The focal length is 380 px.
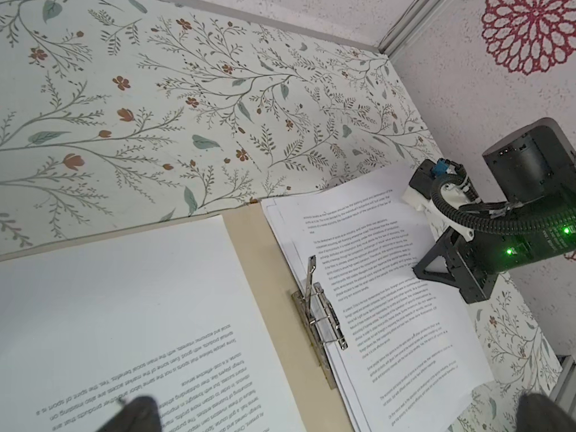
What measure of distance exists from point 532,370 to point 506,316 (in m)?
0.09

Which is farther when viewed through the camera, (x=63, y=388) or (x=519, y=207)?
(x=519, y=207)

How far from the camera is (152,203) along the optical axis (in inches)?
15.24

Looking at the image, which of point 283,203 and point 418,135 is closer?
point 283,203

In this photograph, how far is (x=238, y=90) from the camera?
0.52 m

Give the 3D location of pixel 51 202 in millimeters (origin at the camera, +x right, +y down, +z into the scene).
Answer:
(-188, -12, 344)

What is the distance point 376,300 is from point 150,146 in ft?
1.01

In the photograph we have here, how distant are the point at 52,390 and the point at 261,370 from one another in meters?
0.15

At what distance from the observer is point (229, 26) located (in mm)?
571

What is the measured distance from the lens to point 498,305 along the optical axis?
2.053ft

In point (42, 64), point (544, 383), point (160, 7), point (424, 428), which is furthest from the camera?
point (544, 383)

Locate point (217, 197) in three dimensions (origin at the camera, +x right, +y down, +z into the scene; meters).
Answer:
(-0.073, -0.019, 0.428)

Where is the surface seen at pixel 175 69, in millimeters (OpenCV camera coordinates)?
(-132, -167, 478)

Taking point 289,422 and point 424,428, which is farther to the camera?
point 424,428

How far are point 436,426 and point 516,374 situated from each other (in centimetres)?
22.5

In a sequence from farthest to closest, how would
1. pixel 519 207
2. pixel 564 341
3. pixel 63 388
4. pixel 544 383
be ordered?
pixel 564 341 > pixel 544 383 > pixel 519 207 > pixel 63 388

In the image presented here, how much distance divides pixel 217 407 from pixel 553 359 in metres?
0.63

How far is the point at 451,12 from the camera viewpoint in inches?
30.31

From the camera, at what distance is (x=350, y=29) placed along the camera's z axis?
31.32 inches

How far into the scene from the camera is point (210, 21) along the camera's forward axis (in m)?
0.55

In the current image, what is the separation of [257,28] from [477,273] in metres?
0.48

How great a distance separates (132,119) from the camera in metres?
0.42

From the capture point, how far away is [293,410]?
1.188 feet
